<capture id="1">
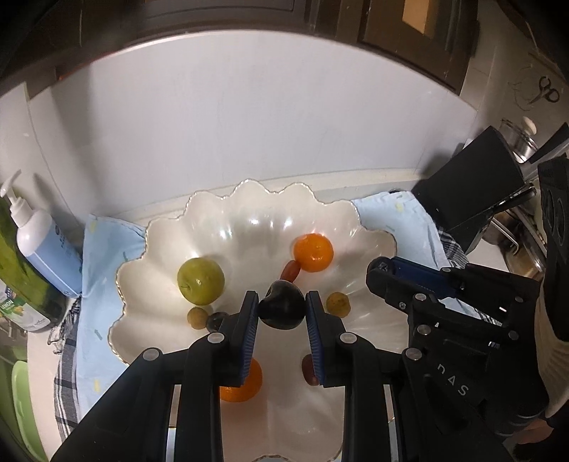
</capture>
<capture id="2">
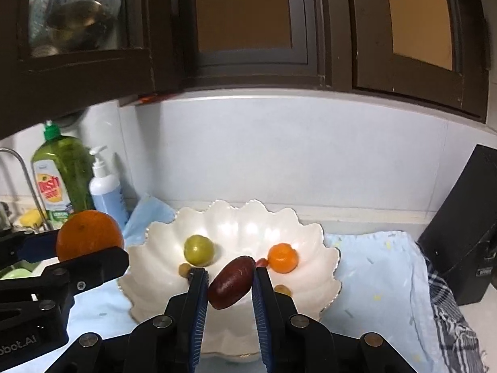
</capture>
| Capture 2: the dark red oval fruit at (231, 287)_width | 0.016 m. |
